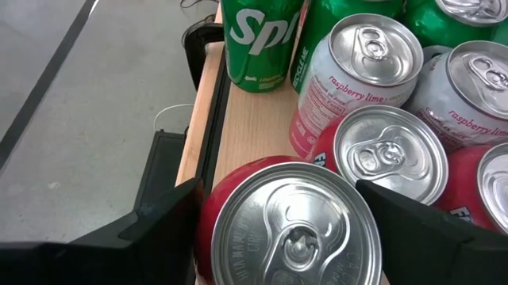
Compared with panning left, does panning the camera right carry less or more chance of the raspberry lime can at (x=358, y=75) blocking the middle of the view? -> more
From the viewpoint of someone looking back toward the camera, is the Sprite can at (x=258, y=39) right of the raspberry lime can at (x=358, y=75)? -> yes
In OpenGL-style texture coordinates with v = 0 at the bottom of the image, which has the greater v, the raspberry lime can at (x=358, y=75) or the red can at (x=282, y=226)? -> the raspberry lime can
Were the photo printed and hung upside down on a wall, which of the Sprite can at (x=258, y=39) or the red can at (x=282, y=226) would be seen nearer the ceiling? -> the red can
